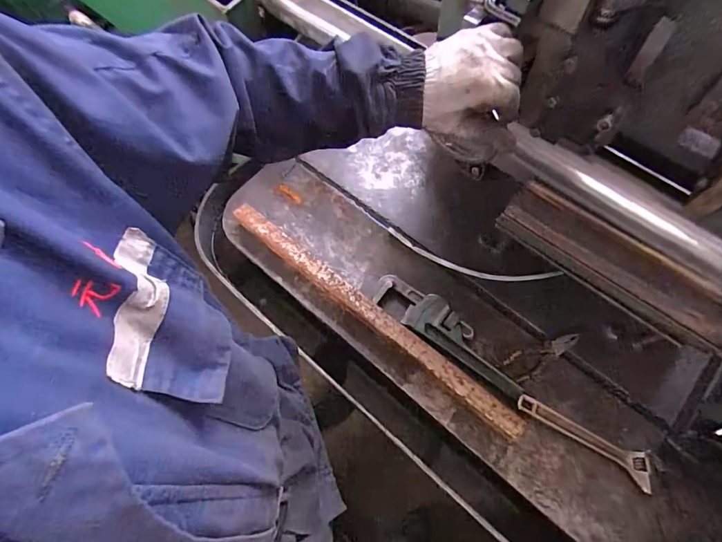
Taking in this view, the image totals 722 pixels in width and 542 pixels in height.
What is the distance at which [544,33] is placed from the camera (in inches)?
18.58

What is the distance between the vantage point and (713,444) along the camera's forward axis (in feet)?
2.378

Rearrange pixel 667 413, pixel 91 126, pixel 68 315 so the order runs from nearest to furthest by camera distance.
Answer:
pixel 68 315 → pixel 91 126 → pixel 667 413

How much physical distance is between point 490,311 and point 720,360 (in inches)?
16.56

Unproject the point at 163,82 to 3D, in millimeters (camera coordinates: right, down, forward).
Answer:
(-141, -135, 287)

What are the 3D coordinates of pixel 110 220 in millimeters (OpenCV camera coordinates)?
(-155, -31, 249)

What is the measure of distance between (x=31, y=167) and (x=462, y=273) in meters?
0.867

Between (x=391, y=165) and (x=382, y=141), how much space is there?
9.5cm

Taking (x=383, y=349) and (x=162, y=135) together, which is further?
(x=383, y=349)

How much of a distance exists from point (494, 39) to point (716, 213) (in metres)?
0.356

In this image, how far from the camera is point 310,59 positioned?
368 millimetres

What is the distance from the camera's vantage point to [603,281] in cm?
78.0

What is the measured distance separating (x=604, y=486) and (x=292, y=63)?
898 mm

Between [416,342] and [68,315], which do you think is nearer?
[68,315]

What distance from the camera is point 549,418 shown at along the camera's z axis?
2.580 feet

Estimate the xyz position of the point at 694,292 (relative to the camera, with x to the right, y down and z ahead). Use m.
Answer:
(0.572, 0.037, 0.686)

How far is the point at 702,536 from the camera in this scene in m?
0.705

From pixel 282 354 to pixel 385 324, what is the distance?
30.0 cm

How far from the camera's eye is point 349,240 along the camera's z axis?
1.016 meters

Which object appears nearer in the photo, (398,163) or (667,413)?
(667,413)

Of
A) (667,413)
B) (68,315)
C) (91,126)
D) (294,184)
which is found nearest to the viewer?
(68,315)

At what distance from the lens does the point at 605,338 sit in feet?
2.959

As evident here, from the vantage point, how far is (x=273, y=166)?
3.743ft
